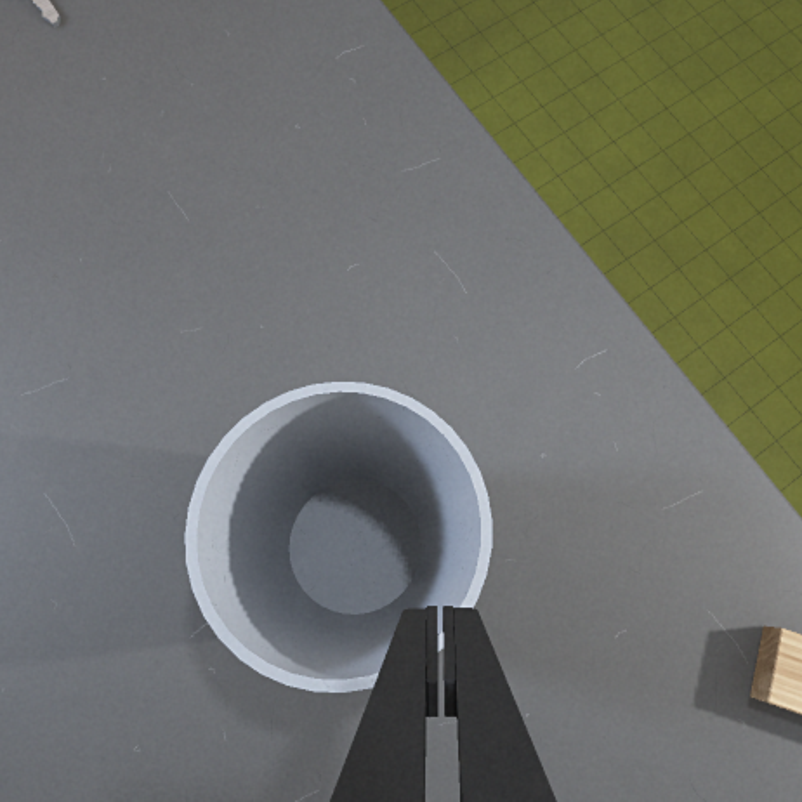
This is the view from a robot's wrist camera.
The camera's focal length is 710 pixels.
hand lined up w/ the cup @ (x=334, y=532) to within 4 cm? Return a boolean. False
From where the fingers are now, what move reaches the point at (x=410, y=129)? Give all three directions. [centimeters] 1.2 cm left; 9.8 cm up; 24.5 cm forward.
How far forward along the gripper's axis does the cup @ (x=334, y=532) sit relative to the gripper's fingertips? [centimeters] 14.4 cm.
